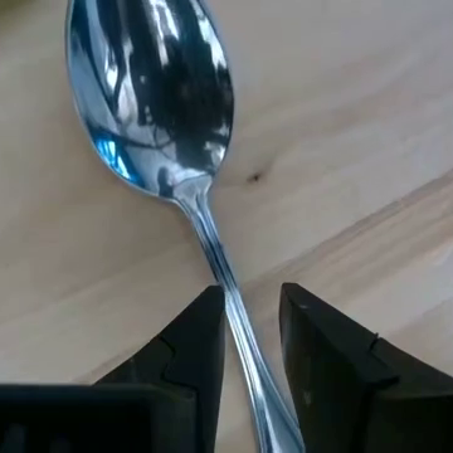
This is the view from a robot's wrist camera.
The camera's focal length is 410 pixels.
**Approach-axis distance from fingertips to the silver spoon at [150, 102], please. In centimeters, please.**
2.0 cm

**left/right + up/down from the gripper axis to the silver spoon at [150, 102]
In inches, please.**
Left 1.0 in, up 2.0 in

